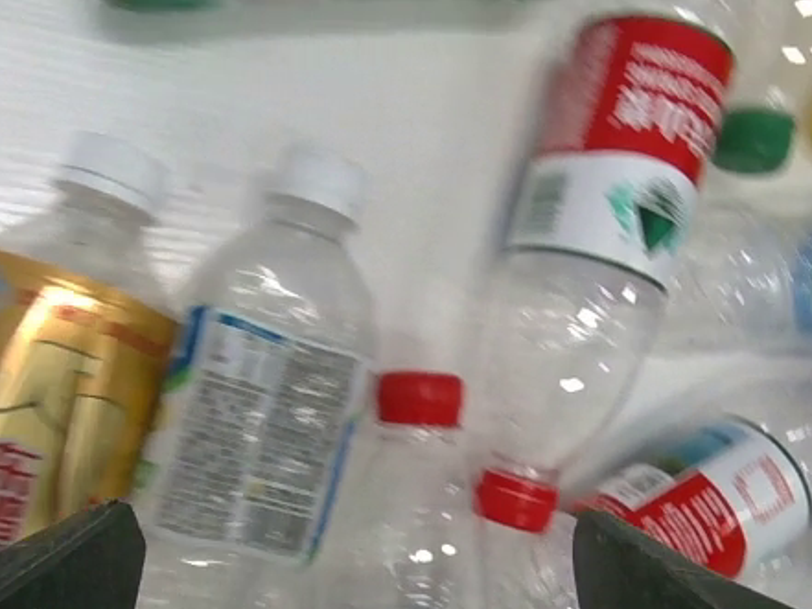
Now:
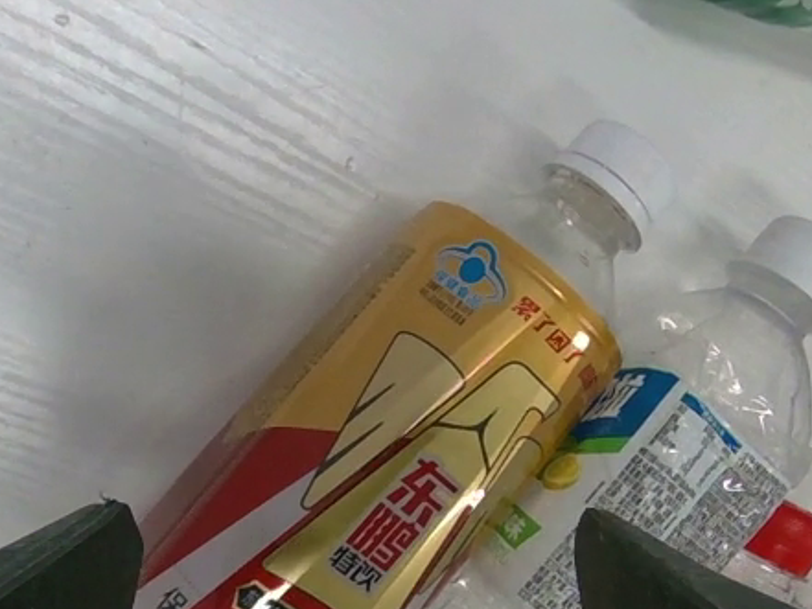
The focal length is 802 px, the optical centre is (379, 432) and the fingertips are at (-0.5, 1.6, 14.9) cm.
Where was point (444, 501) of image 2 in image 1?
[35, 469]
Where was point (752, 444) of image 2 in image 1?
[297, 334]
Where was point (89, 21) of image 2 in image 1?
out of view
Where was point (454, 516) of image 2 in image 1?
[47, 479]
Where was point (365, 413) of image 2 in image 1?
out of view
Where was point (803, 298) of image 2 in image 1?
[319, 207]
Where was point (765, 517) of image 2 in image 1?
[352, 388]
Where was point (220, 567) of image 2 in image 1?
out of view
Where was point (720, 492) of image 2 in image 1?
[291, 380]
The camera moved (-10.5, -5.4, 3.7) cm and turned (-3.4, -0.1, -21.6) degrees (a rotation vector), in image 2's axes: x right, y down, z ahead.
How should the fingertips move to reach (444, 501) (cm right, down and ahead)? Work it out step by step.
In image 1: (35, 469)
Lens distortion: small
Without the rotation = (35, 469) rotated by (3.4, 0.1, 21.6) degrees = (55, 293)
Parallax in x = 55 - 444 = -389 px
Pixels from centre = 55 - 379 = -324 px
Depth = (focal length * move right - pixels from centre * move ahead) / parallax = (802 * (-10.5) - (-324) * 3.7) / (-389) = (-8421 - (-1198.8)) / (-389) = -7222.2 / (-389) = 18.6 cm
Right of the camera = (x - centre x) * depth / focal length = (444 - 379) * 18.6 / 802 = 1.5 cm
Down from the camera = (y - centre y) * depth / focal length = (501 - 432) * 18.6 / 802 = 1.6 cm
From the fingertips = (right, down, depth) - fingertips = (1.5, 1.6, 18.6) - (-0.5, 1.6, 14.9) = (2.0, 0.0, 3.7) cm
Is that point where the fingertips would close? no
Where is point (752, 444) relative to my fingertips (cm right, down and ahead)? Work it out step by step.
In image 1: (297, 334)
Lens distortion: small
Without the rotation = (297, 334) rotated by (3.4, 0.1, 21.6) degrees = (349, 263)
Parallax in x = 349 - 752 = -403 px
Pixels from centre = 349 - 379 = -30 px
Depth = (focal length * move right - pixels from centre * move ahead) / parallax = (802 * (-10.5) - (-30) * 3.7) / (-403) = (-8421 - (-111)) / (-403) = -8310 / (-403) = 20.6 cm
Right of the camera = (x - centre x) * depth / focal length = (752 - 379) * 20.6 / 802 = 9.6 cm
Down from the camera = (y - centre y) * depth / focal length = (444 - 432) * 20.6 / 802 = 0.3 cm
From the fingertips = (right, down, depth) - fingertips = (9.6, 0.3, 20.6) - (-0.5, 1.6, 14.9) = (10.1, -1.3, 5.7) cm
Is that point where the fingertips would close? no
